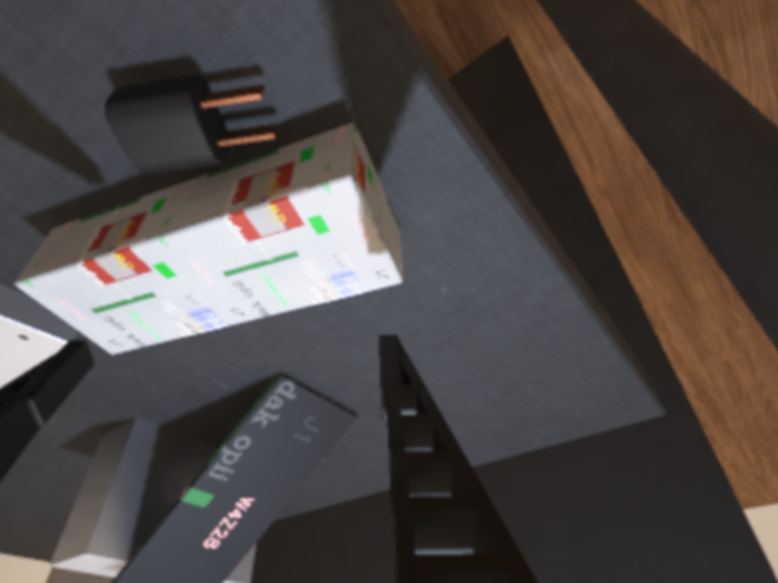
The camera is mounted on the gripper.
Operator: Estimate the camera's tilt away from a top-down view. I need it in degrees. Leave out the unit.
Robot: 48
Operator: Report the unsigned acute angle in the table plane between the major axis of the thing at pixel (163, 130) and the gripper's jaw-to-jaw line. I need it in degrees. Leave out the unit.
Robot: 8
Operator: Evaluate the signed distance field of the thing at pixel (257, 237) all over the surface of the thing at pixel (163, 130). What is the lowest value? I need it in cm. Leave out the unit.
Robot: 0.8
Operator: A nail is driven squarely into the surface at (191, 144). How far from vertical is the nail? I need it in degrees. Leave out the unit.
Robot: 0
